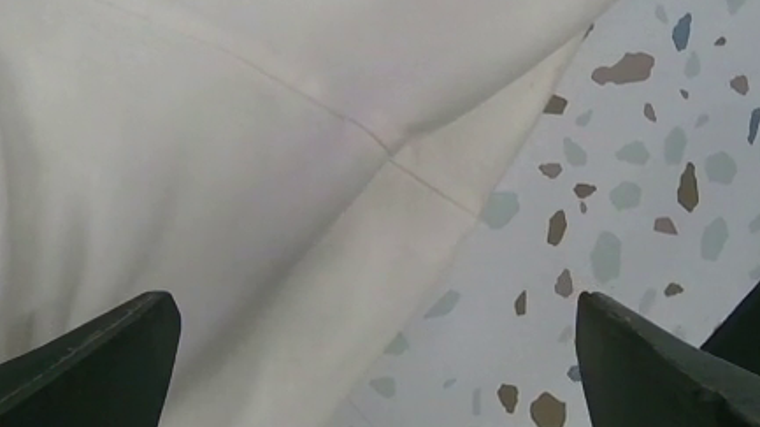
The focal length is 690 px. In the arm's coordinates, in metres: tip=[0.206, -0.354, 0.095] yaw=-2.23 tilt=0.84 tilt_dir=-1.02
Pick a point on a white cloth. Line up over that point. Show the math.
White cloth: at (172, 39)
Going straight down, the gripper lands at: (291, 252)
Gap right in the picture ≈ -0.036 m
Gap up in the picture ≈ 0.067 m
Picture right, in the arm's axes = (cos(yaw), sin(yaw)) = (cos(-2.23), sin(-2.23)) = (-0.612, -0.790)
Picture up, in the arm's axes = (-sin(yaw), cos(yaw)) = (0.790, -0.612)
Move = gap right * picture right + gap up * picture up = -0.036 * (-0.612, -0.790) + 0.067 * (0.790, -0.612) = (0.075, -0.013) m
Target = tip + move = (0.206, -0.354) + (0.075, -0.013) = (0.281, -0.367) m
Length of the move = sqrt(0.075^2 + (-0.013)^2) = 0.076 m
Already lined up (within 0.02 m)? 0.076 >= 0.02, so no
